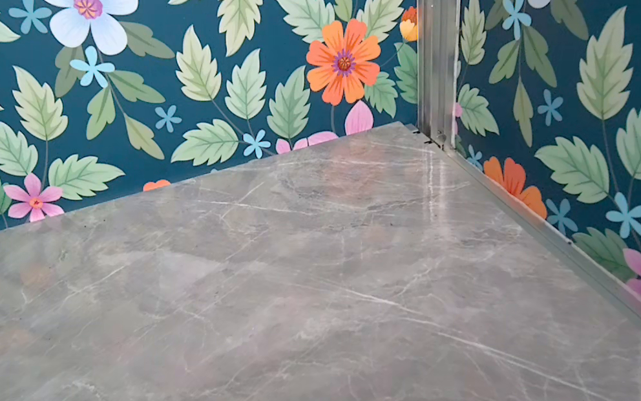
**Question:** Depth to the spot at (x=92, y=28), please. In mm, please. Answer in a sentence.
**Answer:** Seen from the camera, the spot at (x=92, y=28) lies at a depth of 405 mm.

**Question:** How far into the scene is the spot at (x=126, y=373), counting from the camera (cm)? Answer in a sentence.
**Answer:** The distance from the camera to the spot at (x=126, y=373) is 26.6 cm.

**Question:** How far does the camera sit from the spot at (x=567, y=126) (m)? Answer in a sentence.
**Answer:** The spot at (x=567, y=126) appears at a camera distance of 0.373 m.

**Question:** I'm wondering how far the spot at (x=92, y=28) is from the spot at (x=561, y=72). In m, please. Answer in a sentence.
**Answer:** The spot at (x=561, y=72) and the spot at (x=92, y=28) sit about 0.415 m from each other.

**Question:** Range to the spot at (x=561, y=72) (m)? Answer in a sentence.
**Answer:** Along the camera's viewing axis, the spot at (x=561, y=72) is 0.369 m out.

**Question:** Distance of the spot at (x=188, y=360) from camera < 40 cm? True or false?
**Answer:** True

